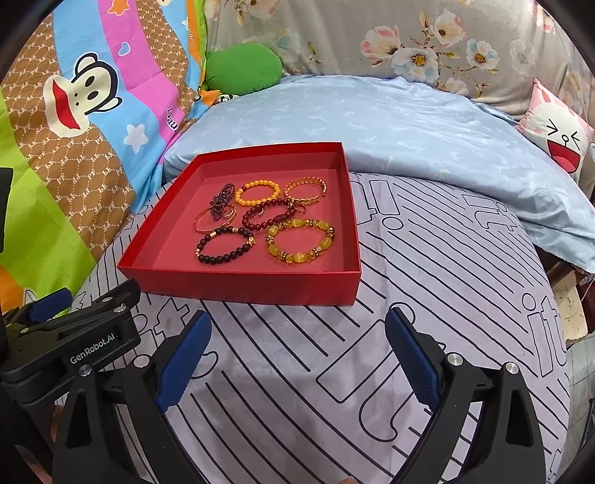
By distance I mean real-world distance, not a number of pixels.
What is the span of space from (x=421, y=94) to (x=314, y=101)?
0.489 meters

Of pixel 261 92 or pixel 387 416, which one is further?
pixel 261 92

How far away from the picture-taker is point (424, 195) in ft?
0.950

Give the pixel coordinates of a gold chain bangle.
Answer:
[305, 190]

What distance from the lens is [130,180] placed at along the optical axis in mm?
330

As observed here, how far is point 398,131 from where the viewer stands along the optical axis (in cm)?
37.9

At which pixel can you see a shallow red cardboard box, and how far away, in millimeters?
(245, 285), 180 millimeters

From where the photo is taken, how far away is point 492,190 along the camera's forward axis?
27.7 centimetres

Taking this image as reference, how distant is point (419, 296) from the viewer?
19.2cm

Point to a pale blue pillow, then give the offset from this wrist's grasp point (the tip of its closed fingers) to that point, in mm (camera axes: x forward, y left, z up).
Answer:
[391, 123], offset (283, -197, 310)

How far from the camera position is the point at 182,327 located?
0.634 ft

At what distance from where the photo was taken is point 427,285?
0.198m

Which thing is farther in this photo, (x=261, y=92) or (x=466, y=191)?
(x=261, y=92)

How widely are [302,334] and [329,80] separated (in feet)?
3.261

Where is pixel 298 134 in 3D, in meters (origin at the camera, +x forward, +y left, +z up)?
(0.382, 0.000, 0.212)

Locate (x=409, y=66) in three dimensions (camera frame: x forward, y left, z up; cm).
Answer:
(68.4, -48.9, 81.3)

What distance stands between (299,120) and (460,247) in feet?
1.277

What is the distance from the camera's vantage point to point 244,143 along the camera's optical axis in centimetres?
37.0

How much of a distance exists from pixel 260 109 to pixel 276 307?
0.546m

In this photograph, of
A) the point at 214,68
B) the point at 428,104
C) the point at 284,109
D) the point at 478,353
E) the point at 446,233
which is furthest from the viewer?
the point at 214,68
